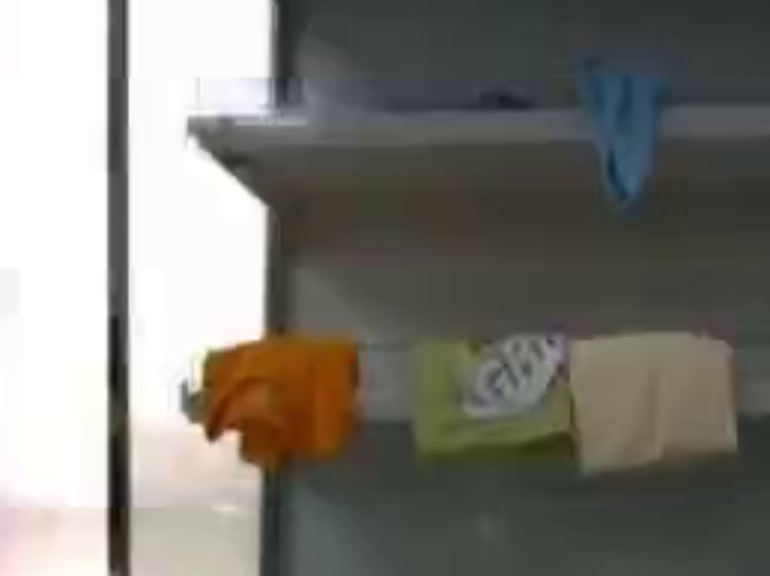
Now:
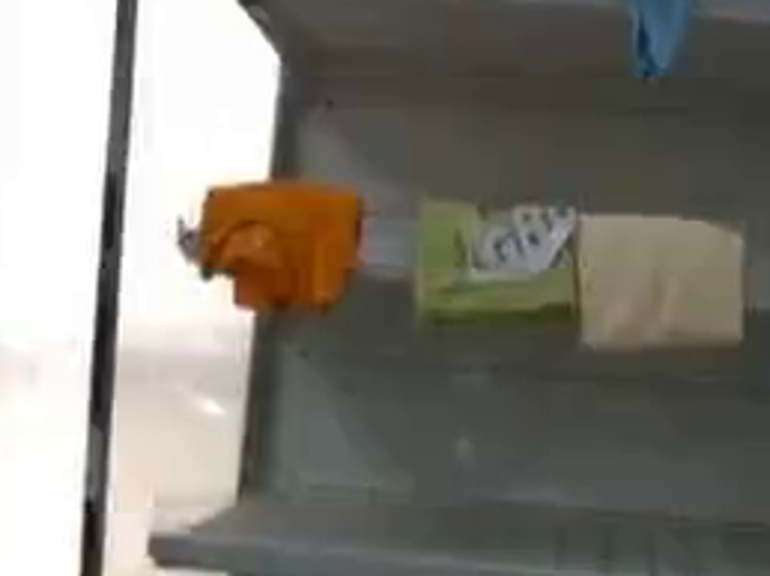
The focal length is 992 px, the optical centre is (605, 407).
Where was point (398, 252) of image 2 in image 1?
[396, 393]
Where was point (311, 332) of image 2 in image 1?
[319, 473]
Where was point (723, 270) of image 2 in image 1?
[713, 382]
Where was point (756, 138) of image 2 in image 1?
[732, 236]
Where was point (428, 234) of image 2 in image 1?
[422, 376]
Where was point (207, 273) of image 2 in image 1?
[212, 433]
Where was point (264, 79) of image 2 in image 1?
[252, 229]
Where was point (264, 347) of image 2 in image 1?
[273, 497]
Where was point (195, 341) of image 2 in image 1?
[206, 489]
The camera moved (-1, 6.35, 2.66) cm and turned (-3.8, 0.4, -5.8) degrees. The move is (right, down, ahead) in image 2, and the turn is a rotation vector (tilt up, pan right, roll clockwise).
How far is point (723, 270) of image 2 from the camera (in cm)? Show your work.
In image 1: (713, 382)
Lens distortion: small
Corrected for the turn = (713, 382) rotated by (3.8, -0.4, 5.8) degrees = (712, 327)
Parallax in y = 327 − 270 = 57 px
Pixels from centre = 327 − 407 = -80 px
Depth = (focal length × move down − pixels from centre × move ahead) / parallax = (992 × 6.35 − (-80) × 2.66) / 57 = (6299.2 − (-212.8)) / 57 = 6512 / 57 = 114.2 cm
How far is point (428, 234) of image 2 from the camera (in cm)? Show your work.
In image 1: (422, 376)
Lens distortion: small
Corrected for the turn = (422, 376) rotated by (3.8, -0.4, 5.8) degrees = (421, 291)
Parallax in y = 291 − 234 = 57 px
Pixels from centre = 291 − 407 = -116 px
Depth = (focal length × move down − pixels from centre × move ahead) / parallax = (992 × 6.35 − (-116) × 2.66) / 57 = (6299.2 − (-308.56)) / 57 = 6607.76 / 57 = 115.9 cm
